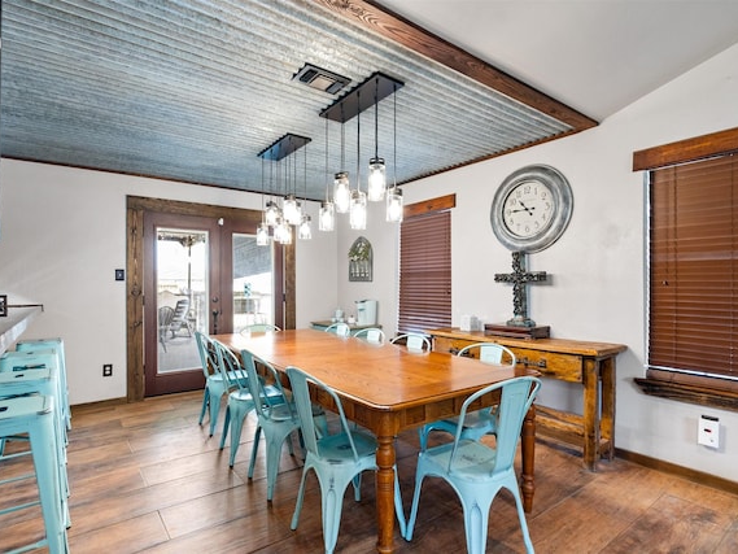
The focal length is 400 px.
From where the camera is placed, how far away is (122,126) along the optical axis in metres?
3.08

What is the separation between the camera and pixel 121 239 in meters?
4.29

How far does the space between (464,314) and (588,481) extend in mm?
1768

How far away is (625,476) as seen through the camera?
2.68 metres

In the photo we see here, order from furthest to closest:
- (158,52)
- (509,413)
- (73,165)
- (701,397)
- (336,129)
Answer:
(73,165)
(336,129)
(701,397)
(158,52)
(509,413)

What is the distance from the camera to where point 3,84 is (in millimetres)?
2452

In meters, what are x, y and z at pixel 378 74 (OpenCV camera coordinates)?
(0.05, -1.20, 2.36)

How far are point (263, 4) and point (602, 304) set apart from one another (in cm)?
298

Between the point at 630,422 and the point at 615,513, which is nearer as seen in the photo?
the point at 615,513

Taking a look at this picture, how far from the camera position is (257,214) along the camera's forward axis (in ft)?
17.0

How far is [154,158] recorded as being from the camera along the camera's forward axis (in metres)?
3.85

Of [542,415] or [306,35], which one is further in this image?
[542,415]

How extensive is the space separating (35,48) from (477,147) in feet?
10.4

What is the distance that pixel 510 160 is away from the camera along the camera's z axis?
3713mm

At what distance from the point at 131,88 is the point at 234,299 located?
9.72ft

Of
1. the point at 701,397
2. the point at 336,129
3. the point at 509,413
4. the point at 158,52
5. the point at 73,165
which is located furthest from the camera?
the point at 73,165

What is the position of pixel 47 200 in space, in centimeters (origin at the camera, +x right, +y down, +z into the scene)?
(-318, -76, 392)

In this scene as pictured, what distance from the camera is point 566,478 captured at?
104 inches

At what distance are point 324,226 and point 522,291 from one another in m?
1.81

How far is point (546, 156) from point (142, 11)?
10.00 feet

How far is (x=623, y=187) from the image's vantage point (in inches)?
117

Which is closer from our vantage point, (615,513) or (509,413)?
(509,413)

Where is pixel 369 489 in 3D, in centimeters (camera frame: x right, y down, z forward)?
(0, 133, 248)
